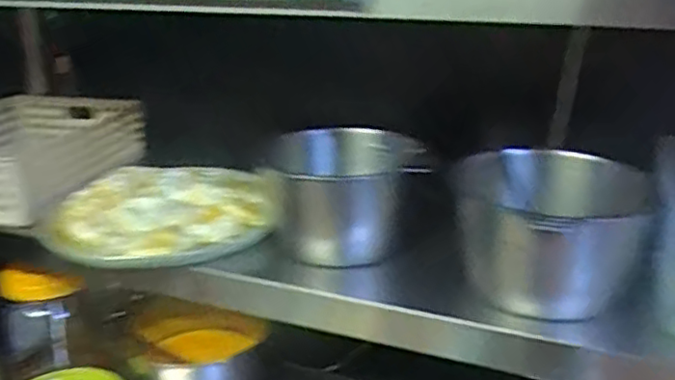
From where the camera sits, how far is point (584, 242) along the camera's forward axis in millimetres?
505

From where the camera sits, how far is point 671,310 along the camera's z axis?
503 millimetres

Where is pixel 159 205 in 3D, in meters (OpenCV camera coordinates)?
(-0.189, 0.017, 0.677)

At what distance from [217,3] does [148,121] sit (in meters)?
0.374

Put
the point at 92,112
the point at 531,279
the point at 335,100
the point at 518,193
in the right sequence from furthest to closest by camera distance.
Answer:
the point at 92,112
the point at 335,100
the point at 518,193
the point at 531,279

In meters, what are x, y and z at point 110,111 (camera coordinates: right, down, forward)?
(-0.305, -0.106, 0.857)

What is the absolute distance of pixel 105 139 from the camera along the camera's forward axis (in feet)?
2.769

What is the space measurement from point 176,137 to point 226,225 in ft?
0.627

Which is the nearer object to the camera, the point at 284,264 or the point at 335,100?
the point at 284,264

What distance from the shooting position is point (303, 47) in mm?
644

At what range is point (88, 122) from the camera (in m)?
0.853

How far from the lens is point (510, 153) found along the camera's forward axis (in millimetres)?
609

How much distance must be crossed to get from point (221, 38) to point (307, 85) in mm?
170

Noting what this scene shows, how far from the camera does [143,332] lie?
0.908 metres

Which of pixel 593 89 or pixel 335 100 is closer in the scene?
pixel 593 89

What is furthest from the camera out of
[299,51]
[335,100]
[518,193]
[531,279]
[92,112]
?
[92,112]

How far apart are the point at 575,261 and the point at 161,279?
14.62 inches

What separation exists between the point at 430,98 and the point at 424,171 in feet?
0.945

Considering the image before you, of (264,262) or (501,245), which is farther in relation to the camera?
(264,262)

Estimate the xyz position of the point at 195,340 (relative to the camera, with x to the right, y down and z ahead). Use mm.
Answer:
(-213, 226, 954)

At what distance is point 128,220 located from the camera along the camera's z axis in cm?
64.5

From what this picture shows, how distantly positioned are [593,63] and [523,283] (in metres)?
0.290

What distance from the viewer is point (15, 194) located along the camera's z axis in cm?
66.4
